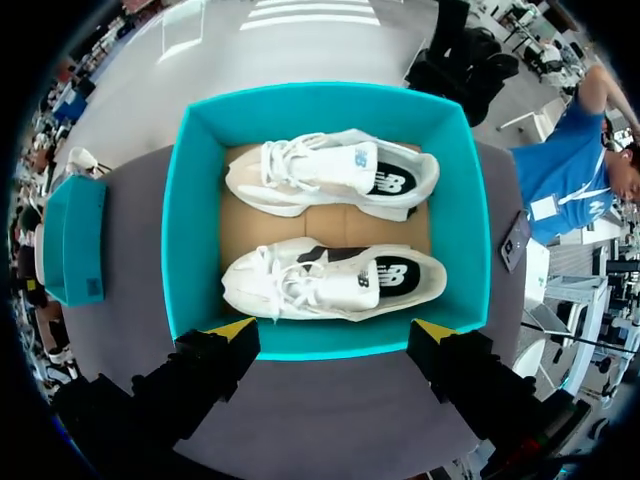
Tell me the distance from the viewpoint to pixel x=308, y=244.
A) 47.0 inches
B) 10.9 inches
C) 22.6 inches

B) 10.9 inches

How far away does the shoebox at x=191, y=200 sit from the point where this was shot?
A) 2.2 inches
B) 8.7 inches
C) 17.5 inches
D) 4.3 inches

B) 8.7 inches

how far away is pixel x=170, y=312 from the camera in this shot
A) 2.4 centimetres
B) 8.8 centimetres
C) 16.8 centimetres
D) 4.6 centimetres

C) 16.8 centimetres

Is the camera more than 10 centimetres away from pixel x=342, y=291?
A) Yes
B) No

A) Yes

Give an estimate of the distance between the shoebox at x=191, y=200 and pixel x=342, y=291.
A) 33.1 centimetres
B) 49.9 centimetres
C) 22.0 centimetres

C) 22.0 centimetres

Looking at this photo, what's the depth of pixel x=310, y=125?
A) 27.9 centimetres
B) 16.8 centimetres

A) 27.9 centimetres

